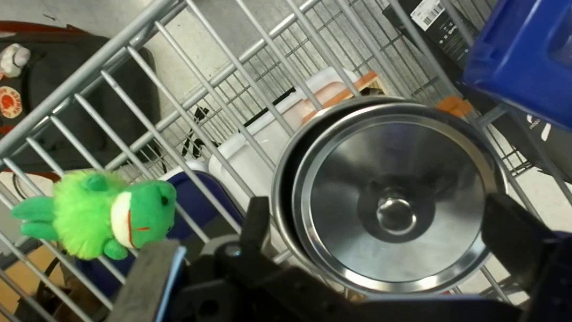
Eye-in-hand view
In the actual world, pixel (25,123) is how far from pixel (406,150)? I'd say 0.202 m.
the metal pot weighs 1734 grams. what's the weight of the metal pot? 1734 grams
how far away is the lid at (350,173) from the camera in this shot Maybe 0.190 m.
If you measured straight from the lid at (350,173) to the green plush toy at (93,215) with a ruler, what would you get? I'd say 0.134 m.
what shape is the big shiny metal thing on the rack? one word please round
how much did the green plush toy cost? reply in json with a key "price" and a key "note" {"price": null, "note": "can't tell the price from the photo"}
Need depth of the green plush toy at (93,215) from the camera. Estimated at 0.209 m.
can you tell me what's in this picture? a view down onto a metal wire rack with a lidded metal pot and a fuzzy green plush toy on it, with assorted containers and other stuff below and around.
